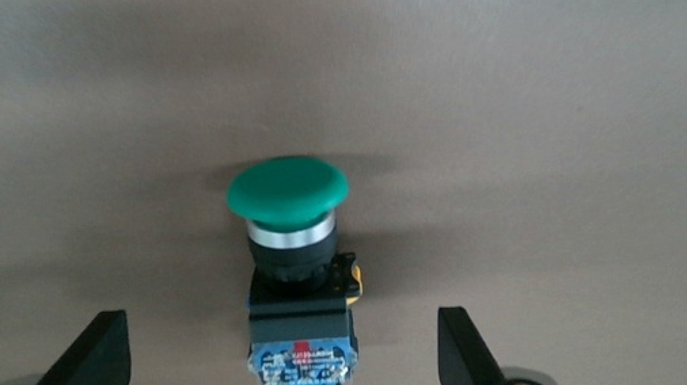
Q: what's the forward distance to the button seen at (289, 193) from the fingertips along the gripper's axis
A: 0.8 cm
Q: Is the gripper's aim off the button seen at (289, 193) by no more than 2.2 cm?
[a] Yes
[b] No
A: b
